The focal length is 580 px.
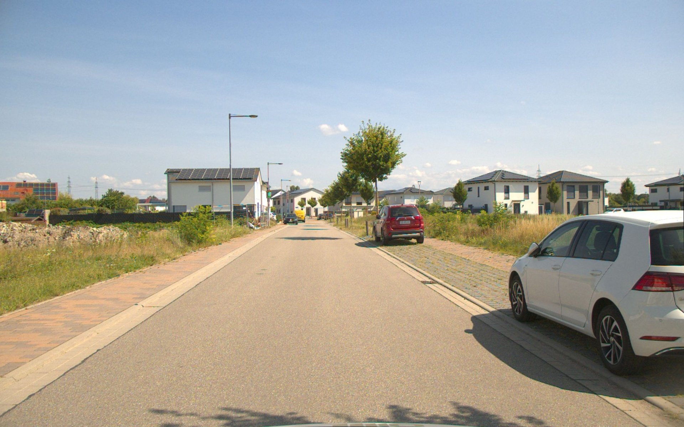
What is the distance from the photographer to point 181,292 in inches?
427

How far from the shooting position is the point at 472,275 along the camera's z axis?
43.0 ft

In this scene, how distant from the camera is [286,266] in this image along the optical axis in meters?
15.8

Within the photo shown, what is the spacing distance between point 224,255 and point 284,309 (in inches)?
405

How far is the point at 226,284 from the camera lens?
1189 cm

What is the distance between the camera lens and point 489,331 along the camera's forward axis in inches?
293

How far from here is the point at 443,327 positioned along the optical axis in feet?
25.5

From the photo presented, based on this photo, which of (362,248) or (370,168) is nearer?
(362,248)

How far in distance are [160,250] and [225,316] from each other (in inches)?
423

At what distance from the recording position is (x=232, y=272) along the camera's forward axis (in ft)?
46.4

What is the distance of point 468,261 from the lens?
53.9 feet

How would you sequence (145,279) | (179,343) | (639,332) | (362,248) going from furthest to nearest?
1. (362,248)
2. (145,279)
3. (179,343)
4. (639,332)

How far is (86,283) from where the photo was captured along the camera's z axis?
37.8 feet

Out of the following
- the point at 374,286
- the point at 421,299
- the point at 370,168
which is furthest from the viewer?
the point at 370,168

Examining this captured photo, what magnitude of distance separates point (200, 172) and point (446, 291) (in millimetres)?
72067

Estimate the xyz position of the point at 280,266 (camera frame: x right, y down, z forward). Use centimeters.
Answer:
(-185, 148, 1579)

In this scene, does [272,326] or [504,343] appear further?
[272,326]

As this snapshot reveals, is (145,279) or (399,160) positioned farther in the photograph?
(399,160)

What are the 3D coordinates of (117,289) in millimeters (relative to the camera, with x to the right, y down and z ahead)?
(-4449, 1467, 11127)

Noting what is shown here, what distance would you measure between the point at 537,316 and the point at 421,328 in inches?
65.8

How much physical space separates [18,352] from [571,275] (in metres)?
6.09

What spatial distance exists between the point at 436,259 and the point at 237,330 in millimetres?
11038

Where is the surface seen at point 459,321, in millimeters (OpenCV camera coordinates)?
(1584, 1507, 8176)
